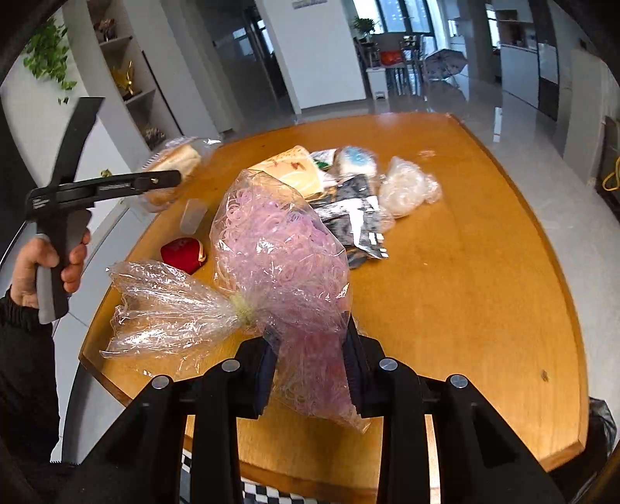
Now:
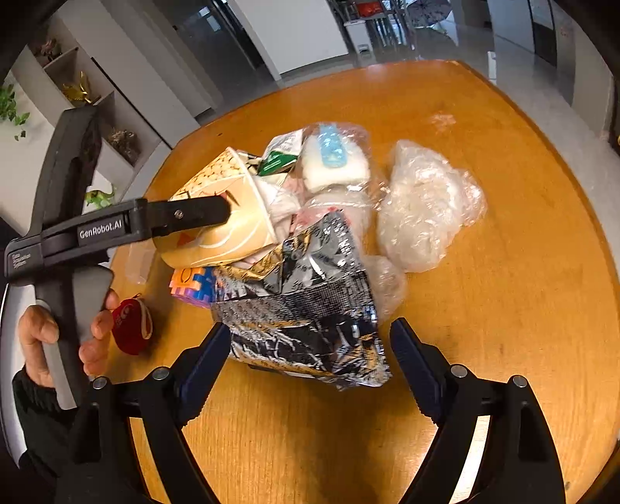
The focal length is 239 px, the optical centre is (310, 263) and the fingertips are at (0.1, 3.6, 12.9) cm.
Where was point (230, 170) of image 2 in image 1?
[300, 154]
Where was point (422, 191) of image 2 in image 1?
[403, 178]
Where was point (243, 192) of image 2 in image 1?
[308, 165]
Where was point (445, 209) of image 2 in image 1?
[414, 185]
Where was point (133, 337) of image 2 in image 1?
[188, 258]
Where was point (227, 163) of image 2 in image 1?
[297, 151]
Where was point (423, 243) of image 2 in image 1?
[402, 199]
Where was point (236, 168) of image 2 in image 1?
[303, 154]
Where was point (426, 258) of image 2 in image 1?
[403, 206]
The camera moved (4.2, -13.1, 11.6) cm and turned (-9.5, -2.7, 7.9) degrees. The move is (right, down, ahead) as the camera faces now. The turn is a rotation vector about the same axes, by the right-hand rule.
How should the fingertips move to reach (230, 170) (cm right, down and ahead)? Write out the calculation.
Same point in image 1: (300, 154)
Lens distortion: too large to triangulate
Depth by eye: about 16.6 cm
Right of the camera: about -6.1 cm
Down from the camera: about -7.1 cm
Offset = (right, down, depth) - fingertips = (-6.1, -7.1, 16.6) - (0.1, 3.6, 12.9) = (-6.2, -10.7, 3.7) cm
If I closed now, would that point be between the fingertips? no
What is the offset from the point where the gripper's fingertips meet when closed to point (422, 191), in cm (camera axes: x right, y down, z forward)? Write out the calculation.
Same point in image 1: (403, 178)
Lens distortion: too large to triangulate
Depth by eye: about 15.1 cm
Right of the camera: about 8.0 cm
Down from the camera: about -5.1 cm
Offset = (right, down, depth) - fingertips = (8.0, -5.1, 15.1) - (0.1, 3.6, 12.9) = (7.9, -8.7, 2.2) cm
If I closed now, would that point be between the fingertips? no
